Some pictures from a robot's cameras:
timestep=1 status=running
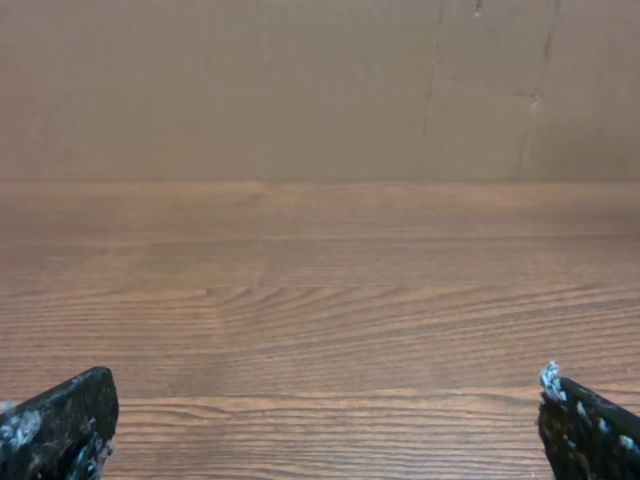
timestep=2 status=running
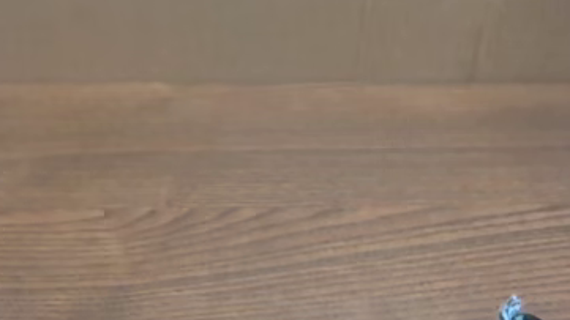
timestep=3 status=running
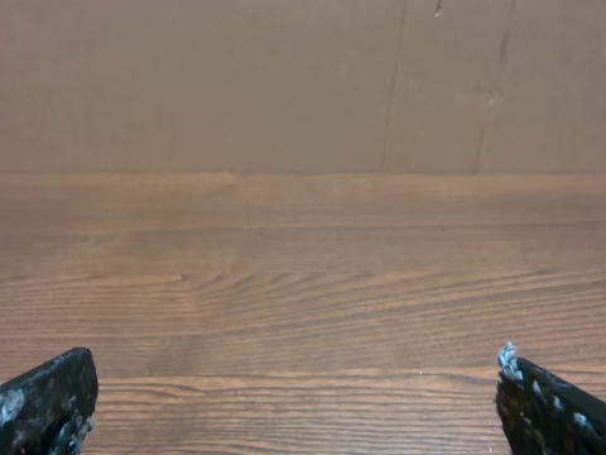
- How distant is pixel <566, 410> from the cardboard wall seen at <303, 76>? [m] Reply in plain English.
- Somewhere around 0.545 m.
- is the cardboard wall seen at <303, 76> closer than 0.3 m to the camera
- no
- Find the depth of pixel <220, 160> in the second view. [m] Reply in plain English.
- Close to 0.461 m.
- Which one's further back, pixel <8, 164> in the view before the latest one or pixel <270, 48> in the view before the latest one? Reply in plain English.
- Looks like pixel <270, 48> in the view before the latest one.
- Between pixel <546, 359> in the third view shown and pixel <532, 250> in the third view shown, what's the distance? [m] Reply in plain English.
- Roughly 0.164 m.
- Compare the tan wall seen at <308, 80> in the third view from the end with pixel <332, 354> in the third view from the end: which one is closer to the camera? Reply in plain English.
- Pixel <332, 354> in the third view from the end is in front.
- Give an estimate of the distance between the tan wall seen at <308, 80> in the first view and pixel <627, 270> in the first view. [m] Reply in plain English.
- Around 0.425 m.
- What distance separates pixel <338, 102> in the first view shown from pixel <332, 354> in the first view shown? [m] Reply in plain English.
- About 0.363 m, straight-line.
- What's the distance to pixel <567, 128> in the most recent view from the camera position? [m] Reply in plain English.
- Its depth is about 0.609 m.
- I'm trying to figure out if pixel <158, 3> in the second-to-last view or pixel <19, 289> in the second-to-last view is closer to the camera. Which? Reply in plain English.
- Pixel <19, 289> in the second-to-last view.
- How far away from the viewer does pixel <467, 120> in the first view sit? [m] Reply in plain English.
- I'd estimate 0.585 m.
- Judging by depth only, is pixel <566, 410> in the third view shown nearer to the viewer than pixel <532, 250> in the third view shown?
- yes
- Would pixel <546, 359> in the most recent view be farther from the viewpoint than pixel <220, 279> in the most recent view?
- no
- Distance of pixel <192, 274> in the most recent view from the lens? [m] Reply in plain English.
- Maybe 0.399 m.
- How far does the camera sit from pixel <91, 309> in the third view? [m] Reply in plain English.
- The camera is 0.354 m from pixel <91, 309> in the third view.
